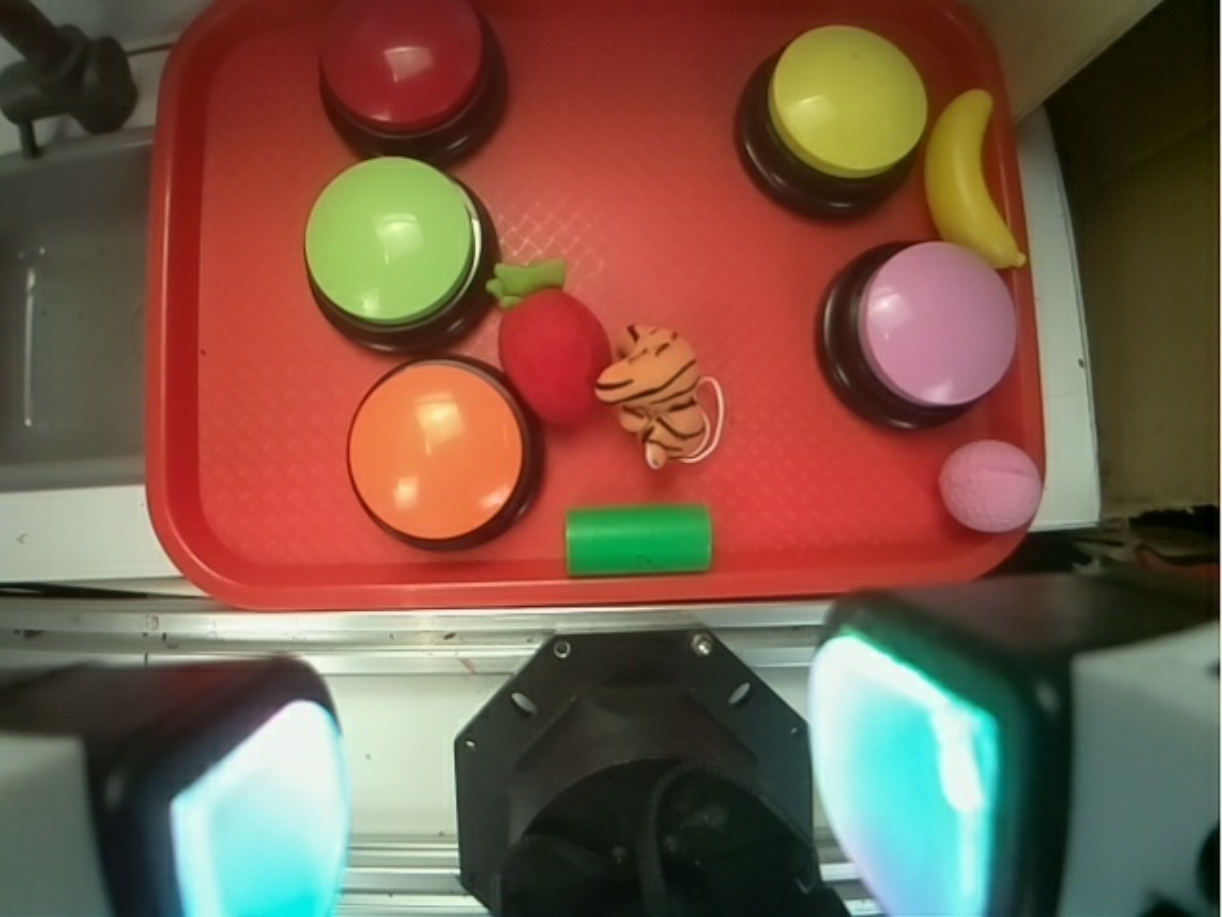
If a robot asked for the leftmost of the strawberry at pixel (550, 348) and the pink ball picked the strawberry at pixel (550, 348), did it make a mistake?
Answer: No
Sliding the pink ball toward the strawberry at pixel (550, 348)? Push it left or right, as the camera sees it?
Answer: Left
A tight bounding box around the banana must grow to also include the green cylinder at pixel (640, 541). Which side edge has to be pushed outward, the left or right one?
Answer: Left
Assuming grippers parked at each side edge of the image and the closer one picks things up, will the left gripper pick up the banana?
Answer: No
